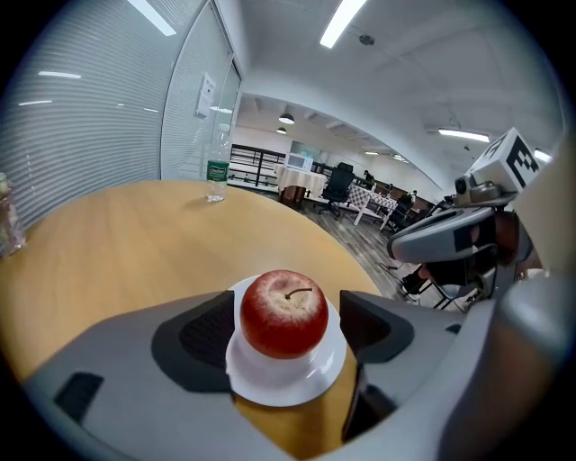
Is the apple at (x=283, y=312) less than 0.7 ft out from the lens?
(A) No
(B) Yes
B
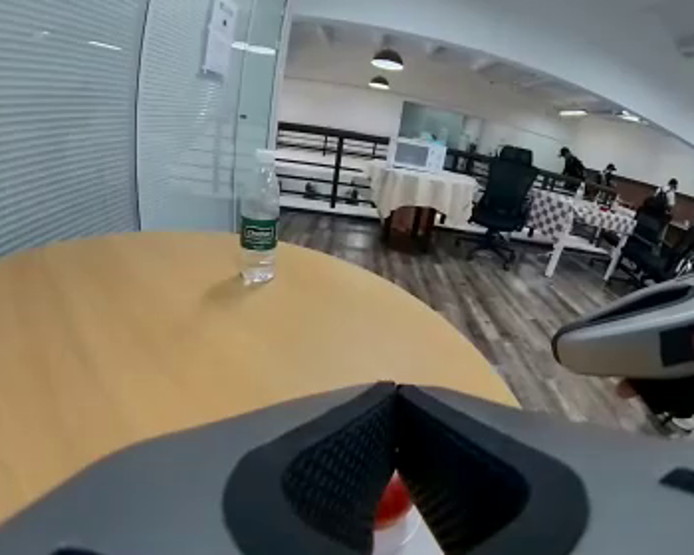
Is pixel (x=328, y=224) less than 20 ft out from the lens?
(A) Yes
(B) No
A
